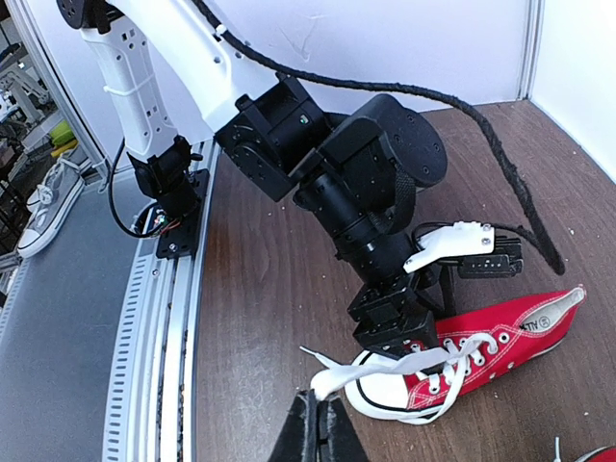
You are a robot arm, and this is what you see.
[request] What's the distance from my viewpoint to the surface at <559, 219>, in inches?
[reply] It's about 15.0 in away.
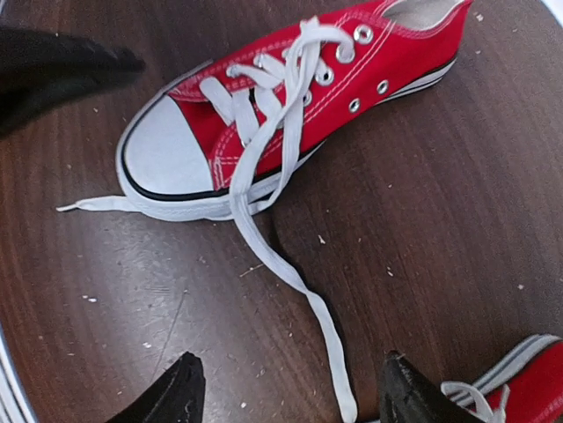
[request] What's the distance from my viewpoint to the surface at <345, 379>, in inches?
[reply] It's about 6.4 in away.
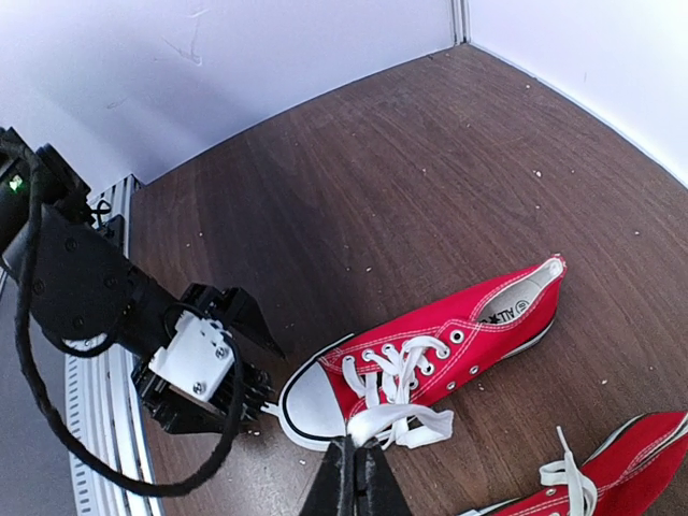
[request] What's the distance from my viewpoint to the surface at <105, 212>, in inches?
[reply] It's about 20.8 in away.
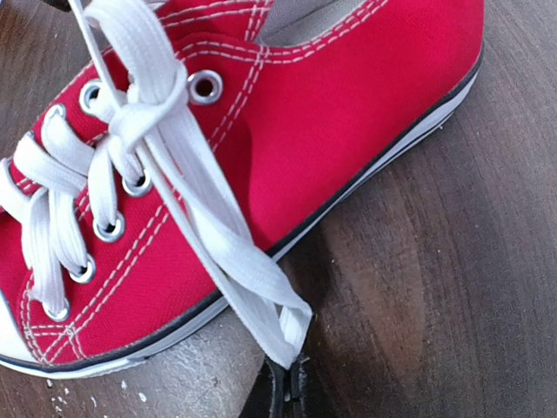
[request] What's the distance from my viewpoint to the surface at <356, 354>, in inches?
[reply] It's about 3.7 in away.
